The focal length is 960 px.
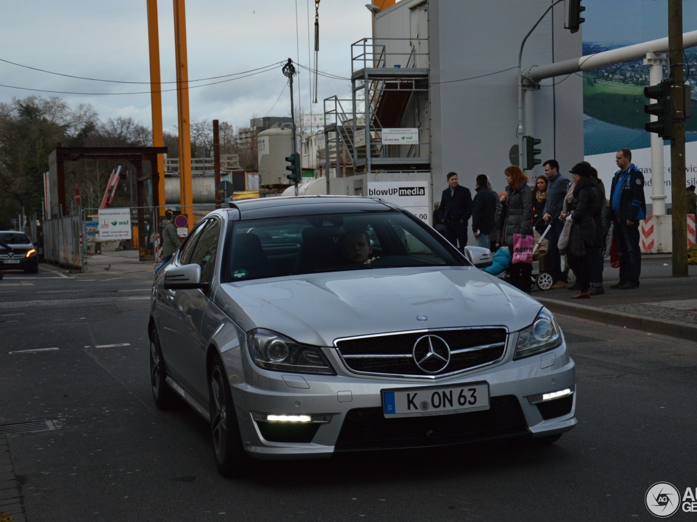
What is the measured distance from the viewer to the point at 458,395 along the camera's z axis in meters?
4.61

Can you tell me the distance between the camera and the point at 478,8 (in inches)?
1439

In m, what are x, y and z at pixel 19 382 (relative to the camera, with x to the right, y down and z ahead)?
(-3.07, 1.13, 8.96)

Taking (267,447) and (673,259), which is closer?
(267,447)

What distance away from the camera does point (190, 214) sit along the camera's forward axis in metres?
39.4

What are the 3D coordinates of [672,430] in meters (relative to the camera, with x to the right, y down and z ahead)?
(1.95, 1.02, 5.82)

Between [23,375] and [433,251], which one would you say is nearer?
[433,251]

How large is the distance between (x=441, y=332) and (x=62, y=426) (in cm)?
344

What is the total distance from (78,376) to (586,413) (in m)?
4.96

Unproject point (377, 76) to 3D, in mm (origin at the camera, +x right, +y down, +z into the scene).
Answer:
(1132, -7080, 36976)

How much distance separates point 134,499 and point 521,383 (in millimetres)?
2026

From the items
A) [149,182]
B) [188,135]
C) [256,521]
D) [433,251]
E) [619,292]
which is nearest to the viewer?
[256,521]

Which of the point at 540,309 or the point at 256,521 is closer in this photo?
the point at 256,521

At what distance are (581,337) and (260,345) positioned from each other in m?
6.36

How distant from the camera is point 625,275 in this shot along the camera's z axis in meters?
14.6

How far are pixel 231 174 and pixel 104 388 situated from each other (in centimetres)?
6021

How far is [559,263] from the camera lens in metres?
15.2

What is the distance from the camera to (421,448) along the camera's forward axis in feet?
15.4

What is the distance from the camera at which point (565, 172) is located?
3802 centimetres

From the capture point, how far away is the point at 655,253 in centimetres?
2643

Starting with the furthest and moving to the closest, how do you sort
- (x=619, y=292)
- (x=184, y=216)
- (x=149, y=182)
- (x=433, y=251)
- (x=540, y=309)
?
(x=149, y=182), (x=184, y=216), (x=619, y=292), (x=433, y=251), (x=540, y=309)

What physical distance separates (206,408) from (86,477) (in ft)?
2.51

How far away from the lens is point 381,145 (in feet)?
123
